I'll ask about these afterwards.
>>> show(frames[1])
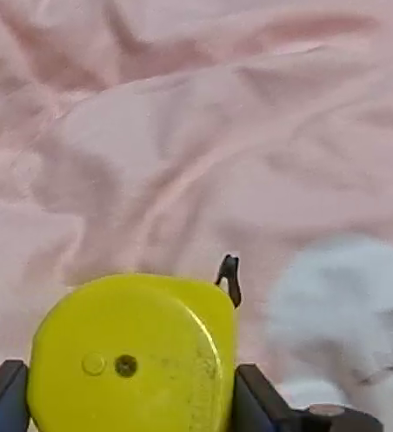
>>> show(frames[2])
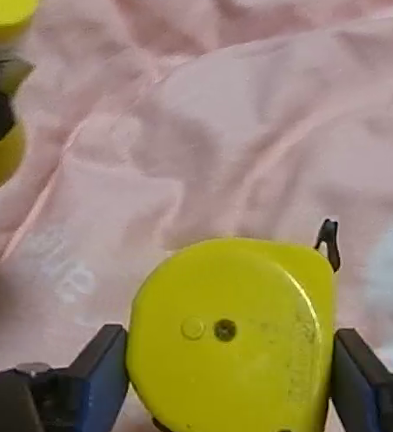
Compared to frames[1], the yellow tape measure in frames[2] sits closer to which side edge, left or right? right
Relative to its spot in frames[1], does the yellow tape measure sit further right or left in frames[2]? right
